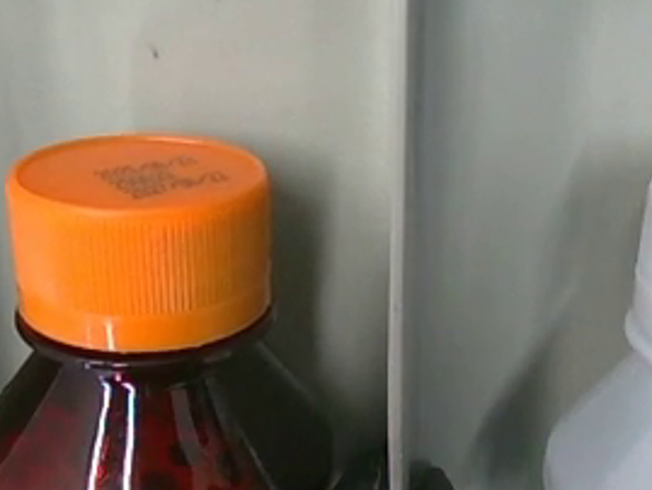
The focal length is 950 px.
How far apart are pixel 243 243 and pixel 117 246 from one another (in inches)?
0.53

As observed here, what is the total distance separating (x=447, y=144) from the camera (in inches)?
4.88

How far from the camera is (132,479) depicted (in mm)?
101

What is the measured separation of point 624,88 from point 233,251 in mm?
56

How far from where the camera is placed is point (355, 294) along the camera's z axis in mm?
133

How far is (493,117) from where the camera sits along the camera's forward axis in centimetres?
12.3

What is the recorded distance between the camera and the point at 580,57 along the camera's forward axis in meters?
0.120

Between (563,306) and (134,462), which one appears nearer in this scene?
(134,462)

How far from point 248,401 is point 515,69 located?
0.053m

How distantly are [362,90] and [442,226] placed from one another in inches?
0.82

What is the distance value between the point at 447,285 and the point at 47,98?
0.057m

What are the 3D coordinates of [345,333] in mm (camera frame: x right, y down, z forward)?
(3, 13, 135)

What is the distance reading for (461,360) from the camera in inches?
5.37

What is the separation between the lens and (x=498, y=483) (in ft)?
0.477

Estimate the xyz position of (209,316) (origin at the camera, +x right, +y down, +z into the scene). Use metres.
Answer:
(-0.012, 0.008, 0.102)

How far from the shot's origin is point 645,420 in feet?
0.334

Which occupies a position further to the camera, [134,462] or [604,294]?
[604,294]

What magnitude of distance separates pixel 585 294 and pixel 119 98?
0.068 meters

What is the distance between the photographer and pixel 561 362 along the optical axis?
0.137 metres

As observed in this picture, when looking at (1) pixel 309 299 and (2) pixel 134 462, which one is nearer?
(2) pixel 134 462

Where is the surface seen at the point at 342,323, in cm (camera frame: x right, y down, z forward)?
(0.3, 1.1, 13.4)
